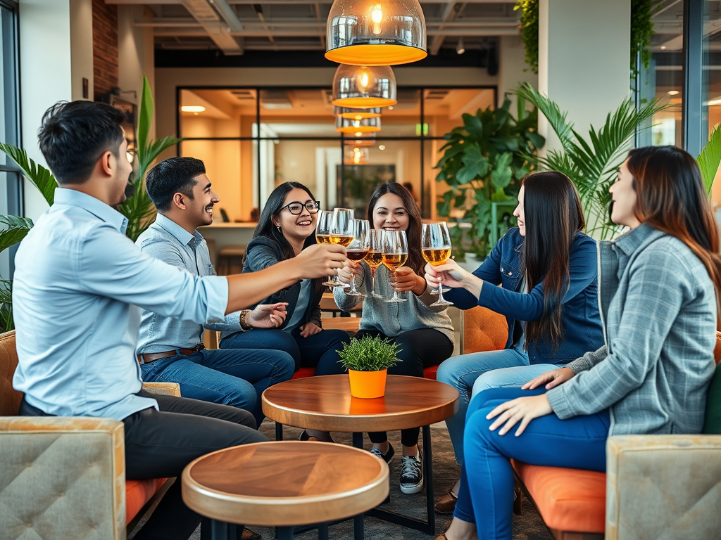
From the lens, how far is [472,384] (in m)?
2.66

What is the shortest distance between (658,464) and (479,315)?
1.78m

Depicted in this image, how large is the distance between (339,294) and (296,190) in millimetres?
569

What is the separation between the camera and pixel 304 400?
86.1 inches

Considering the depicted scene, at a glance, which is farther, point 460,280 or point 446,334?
point 446,334

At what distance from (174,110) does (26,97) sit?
5.37 meters

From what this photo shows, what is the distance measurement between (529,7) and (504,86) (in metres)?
4.03

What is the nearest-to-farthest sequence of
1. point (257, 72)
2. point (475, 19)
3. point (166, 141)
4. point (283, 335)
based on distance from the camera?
point (283, 335) < point (166, 141) < point (475, 19) < point (257, 72)

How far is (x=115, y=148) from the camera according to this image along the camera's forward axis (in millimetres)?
1789

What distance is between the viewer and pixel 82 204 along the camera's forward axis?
1757mm

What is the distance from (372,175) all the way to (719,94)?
27.7 ft

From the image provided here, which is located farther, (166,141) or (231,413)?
(166,141)

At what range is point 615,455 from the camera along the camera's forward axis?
1538 millimetres

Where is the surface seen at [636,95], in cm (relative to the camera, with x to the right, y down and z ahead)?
(249, -157, 632)

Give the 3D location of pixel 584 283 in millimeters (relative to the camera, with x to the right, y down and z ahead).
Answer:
(780, 48, 2447)

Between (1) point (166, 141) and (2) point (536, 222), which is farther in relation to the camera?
(1) point (166, 141)

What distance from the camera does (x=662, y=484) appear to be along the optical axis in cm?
155

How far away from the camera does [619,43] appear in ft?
18.2

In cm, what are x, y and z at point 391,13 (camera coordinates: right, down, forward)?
(12, -104, 285)

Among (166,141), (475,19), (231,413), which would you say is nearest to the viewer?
(231,413)

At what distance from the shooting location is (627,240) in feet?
5.79

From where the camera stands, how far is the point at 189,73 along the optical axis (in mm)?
11000

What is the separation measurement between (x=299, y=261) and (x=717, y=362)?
4.16 feet
